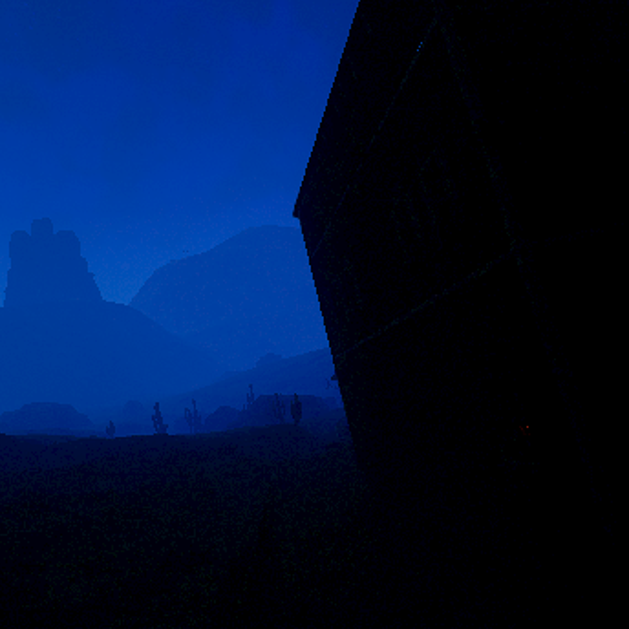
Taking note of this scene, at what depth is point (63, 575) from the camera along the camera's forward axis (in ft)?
59.4

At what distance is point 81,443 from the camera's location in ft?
169

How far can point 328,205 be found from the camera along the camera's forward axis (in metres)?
18.9

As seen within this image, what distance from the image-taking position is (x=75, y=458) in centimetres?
4566

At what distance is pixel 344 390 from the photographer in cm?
2272

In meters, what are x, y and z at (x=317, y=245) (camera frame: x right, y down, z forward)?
(0.15, -2.57, 21.97)

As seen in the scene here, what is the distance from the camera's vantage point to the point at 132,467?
39.8m

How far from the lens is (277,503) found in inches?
1061

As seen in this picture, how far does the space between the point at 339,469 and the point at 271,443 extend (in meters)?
16.7

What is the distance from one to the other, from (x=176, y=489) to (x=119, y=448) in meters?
19.0

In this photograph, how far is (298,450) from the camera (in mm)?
47480

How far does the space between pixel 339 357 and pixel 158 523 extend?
867 centimetres

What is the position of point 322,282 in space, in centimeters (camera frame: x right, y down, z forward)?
(37, -124, 2243)

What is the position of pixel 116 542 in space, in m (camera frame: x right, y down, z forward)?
(-5.89, 6.86, 20.98)

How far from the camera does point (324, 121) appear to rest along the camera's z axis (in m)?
16.1

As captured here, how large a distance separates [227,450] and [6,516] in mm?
20738
